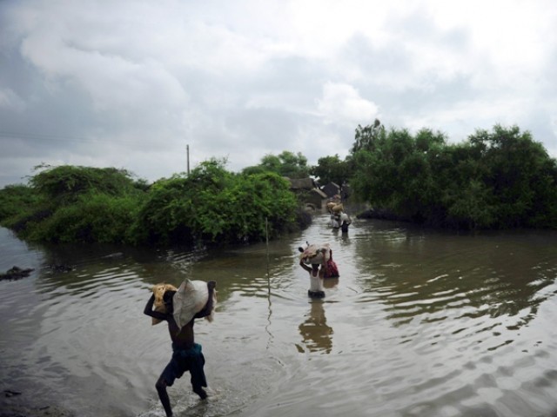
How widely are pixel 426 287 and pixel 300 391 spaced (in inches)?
233

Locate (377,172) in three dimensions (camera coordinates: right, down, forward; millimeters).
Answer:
(6004, -2195, 26203)

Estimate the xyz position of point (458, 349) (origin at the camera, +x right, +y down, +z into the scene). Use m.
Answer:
(2.67, 2.10, 6.41)

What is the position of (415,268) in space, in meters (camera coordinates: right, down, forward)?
(4.09, 1.78, 12.86)

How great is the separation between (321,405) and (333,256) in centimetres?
1077

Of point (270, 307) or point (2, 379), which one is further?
point (270, 307)

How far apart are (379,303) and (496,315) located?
224 centimetres

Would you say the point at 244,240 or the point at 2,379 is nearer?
the point at 2,379

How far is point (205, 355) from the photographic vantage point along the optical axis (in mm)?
6934

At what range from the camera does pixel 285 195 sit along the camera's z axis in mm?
22719

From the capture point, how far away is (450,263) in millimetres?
13430

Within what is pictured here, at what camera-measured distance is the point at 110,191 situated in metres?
31.8

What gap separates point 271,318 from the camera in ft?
28.5

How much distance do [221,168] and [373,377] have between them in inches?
673

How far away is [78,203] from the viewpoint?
2639 centimetres

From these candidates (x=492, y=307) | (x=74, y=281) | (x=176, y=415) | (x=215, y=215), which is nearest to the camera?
(x=176, y=415)

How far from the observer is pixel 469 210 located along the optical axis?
22297mm

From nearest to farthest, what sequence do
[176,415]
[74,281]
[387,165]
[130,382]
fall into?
[176,415]
[130,382]
[74,281]
[387,165]

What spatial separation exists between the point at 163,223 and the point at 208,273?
23.5 ft

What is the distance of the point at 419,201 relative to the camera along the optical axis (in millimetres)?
25438

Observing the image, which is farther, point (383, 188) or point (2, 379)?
point (383, 188)

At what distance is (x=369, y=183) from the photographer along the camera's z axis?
26.6 metres

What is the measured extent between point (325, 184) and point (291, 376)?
6740 centimetres
